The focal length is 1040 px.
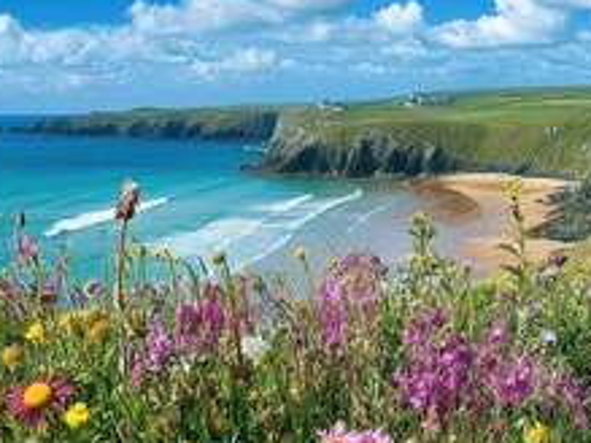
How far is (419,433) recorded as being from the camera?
2766mm

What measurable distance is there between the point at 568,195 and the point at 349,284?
79.7 metres

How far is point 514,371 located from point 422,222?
0.94m

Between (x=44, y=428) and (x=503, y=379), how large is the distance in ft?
4.13

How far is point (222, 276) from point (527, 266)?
5.69ft

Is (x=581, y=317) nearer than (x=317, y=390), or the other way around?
(x=317, y=390)

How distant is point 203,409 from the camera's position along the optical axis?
8.46 feet

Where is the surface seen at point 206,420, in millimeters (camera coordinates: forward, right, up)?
(2613, -227, -504)

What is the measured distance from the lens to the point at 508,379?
2.90 metres

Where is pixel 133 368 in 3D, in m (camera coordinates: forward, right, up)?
(2.80, -0.44, -0.40)

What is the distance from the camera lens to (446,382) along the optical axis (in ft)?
9.25

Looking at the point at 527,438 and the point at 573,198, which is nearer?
the point at 527,438

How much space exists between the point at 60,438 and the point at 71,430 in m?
0.05

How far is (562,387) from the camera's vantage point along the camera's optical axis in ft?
10.2

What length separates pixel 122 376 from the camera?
2.65 metres

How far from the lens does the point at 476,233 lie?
56950 millimetres

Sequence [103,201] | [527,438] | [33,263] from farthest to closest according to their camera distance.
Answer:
1. [103,201]
2. [33,263]
3. [527,438]

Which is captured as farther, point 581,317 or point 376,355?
point 581,317

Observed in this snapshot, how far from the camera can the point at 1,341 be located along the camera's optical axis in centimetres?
301

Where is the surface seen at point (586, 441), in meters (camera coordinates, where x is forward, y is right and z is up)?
(2.97, 0.82, -0.62)

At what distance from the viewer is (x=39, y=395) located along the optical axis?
6.51 ft

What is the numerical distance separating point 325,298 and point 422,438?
1.09 metres

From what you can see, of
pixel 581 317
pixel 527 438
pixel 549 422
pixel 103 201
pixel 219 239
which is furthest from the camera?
pixel 103 201
